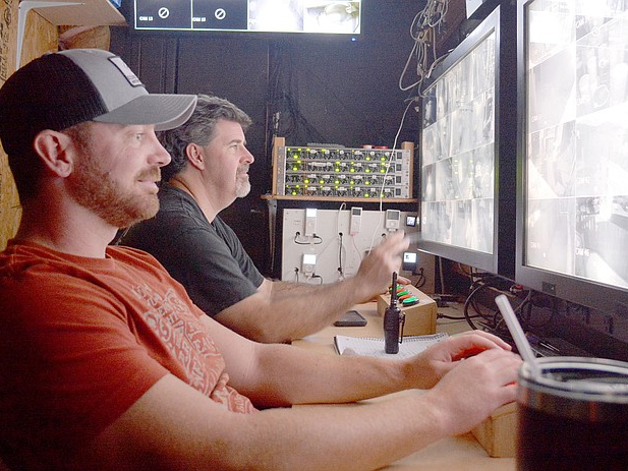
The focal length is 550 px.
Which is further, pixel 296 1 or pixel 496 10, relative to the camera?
pixel 296 1

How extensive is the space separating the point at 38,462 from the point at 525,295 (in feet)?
4.53

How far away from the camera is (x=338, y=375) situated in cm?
115

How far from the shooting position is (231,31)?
10.1 ft

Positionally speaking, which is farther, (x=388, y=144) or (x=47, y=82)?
(x=388, y=144)

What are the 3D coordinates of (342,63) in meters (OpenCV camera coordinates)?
(0.18, -1.07, 3.40)

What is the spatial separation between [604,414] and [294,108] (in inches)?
125

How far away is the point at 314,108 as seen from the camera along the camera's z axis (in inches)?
133

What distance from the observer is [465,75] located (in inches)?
67.4

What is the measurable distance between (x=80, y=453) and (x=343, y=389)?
57 centimetres

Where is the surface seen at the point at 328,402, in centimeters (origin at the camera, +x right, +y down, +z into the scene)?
(3, 35, 114)

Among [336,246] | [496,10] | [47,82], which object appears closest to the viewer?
[47,82]

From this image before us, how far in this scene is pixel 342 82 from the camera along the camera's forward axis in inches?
134

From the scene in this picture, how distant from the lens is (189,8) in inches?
122

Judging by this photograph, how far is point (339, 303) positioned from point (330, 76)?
2186 millimetres

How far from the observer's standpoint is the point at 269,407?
1237 millimetres

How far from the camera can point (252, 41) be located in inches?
133

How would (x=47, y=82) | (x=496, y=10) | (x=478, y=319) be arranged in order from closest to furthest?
(x=47, y=82) → (x=496, y=10) → (x=478, y=319)

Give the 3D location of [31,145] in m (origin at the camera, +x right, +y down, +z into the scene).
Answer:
(-0.49, -0.15, 0.94)

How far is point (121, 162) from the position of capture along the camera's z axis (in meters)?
1.02

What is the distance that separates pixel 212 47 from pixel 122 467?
3089 mm

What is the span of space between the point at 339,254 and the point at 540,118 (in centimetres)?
167

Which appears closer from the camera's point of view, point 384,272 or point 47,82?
point 47,82
